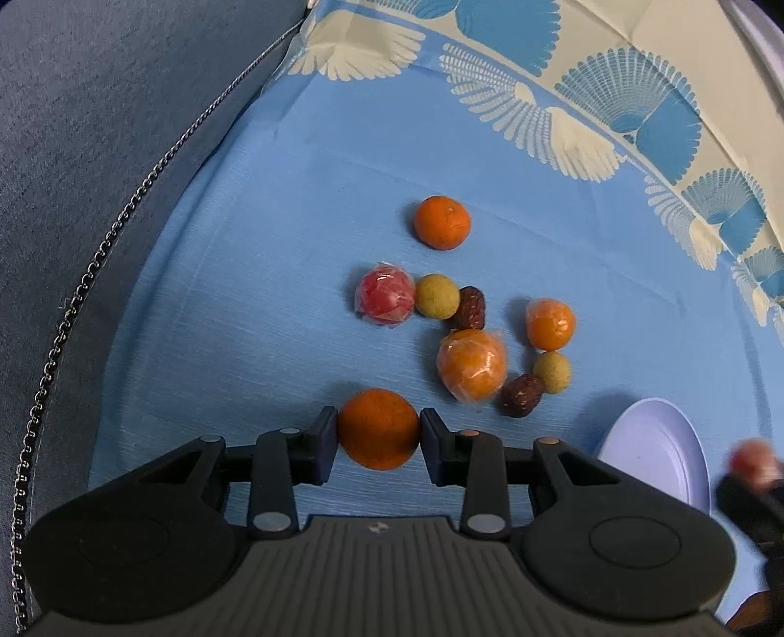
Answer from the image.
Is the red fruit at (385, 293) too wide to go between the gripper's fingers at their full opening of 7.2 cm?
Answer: no
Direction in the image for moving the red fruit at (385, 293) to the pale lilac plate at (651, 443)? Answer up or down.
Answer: down
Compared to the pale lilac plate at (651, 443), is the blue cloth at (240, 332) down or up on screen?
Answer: up
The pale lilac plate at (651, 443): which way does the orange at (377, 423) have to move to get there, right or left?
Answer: right
